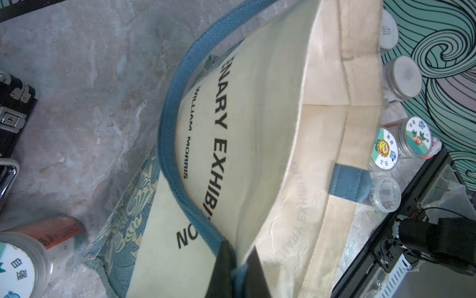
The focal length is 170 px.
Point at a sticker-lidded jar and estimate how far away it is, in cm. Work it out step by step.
Pixel: (384, 157)
Edge pixels: (382, 171), (388, 131)
Size in the image = √((388 - 382)² + (171 - 131)²) = 40 px
Physical size ≈ 7.8 cm
Depth = focal length · physical size / size in the image = 170 · 7.8 / 40 = 33.1 cm
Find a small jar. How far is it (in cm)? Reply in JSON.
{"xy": [402, 81], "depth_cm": 34.0}
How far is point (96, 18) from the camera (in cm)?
28.4
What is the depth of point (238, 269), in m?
0.071
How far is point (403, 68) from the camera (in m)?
0.344
